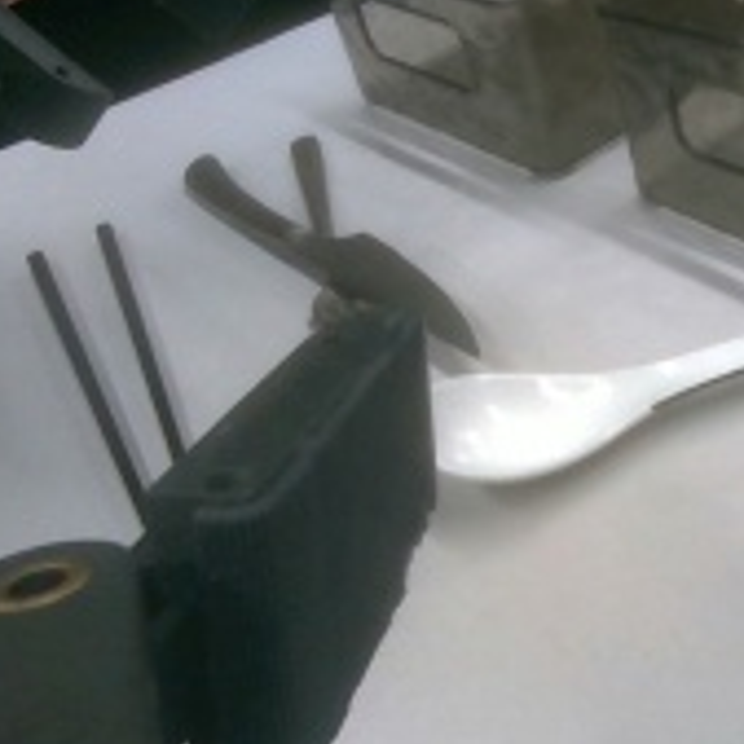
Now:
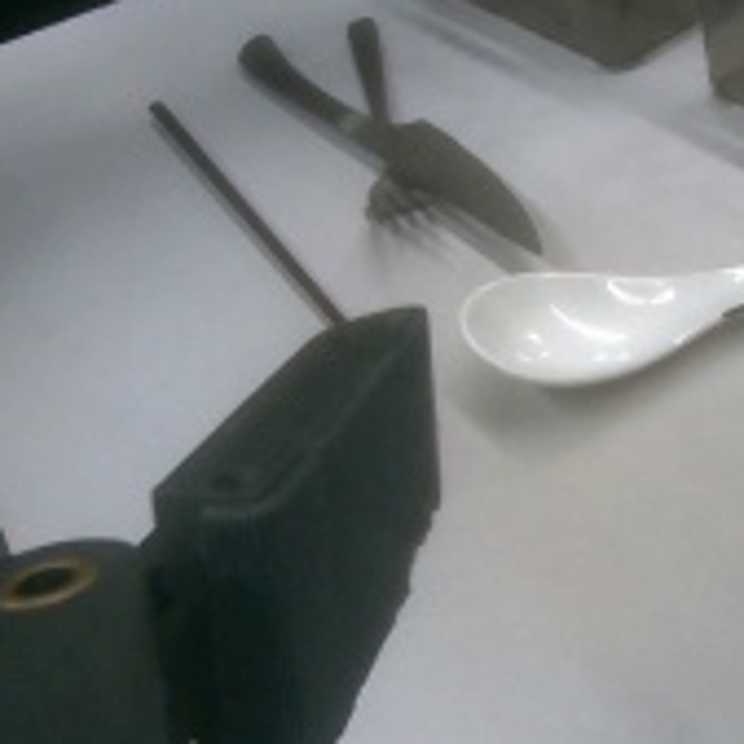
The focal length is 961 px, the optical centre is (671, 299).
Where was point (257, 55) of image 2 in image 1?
[202, 174]
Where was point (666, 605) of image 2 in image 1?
[604, 690]
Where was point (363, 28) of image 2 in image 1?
[305, 146]
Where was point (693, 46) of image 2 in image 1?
[619, 154]
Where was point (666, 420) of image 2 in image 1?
[602, 511]
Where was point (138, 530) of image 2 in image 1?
hidden
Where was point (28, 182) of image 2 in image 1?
out of view
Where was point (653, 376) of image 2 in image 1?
[589, 469]
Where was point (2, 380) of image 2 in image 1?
out of view
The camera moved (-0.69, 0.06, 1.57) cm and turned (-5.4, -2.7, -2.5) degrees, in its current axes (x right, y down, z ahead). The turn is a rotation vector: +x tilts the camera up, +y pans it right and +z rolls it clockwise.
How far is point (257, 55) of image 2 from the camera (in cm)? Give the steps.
Match in image 1: (202, 174)
Lens distortion: small
With the camera's turn undone = (202, 174) rotated by (5.4, 2.7, 2.5) degrees = (257, 65)
Disparity in y = 65 − 55 = 10 px
Pixels from centre = 65 − 299 = -234 px
Depth = (focal length × move down − pixels from centre × move ahead) ÷ disparity = (961 × 0.06 − (-234) × 1.57) ÷ 10 = (57.66 − (-367.38)) ÷ 10 = 425.04 ÷ 10 = 42.5 cm
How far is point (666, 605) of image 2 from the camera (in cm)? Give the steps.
Match in image 1: (604, 690)
Lens distortion: small
With the camera's turn undone = (604, 690) rotated by (5.4, 2.7, 2.5) degrees = (636, 585)
Disparity in x = 636 − 666 = -30 px
Pixels from centre = 636 − 671 = -35 px
Depth = (focal length × move right − pixels from centre × move ahead) ÷ disparity = (961 × (-0.69) − (-35) × 1.57) ÷ (-30) = (-663.09 − (-54.95)) ÷ (-30) = -608.14 ÷ (-30) = 20.3 cm
